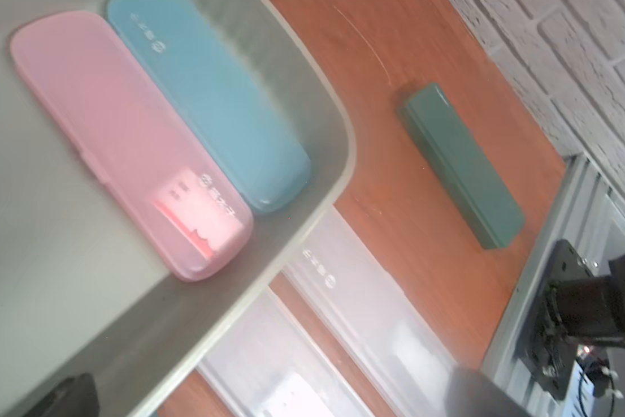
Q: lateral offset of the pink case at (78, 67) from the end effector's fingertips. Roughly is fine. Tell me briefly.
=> That's 15 cm to the left.
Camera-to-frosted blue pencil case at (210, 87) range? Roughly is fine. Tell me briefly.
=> Its depth is about 33 cm.
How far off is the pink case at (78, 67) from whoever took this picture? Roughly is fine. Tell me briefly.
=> The pink case at (78, 67) sits about 28 cm away.
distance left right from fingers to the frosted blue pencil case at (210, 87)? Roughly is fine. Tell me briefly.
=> It's 6 cm to the left.
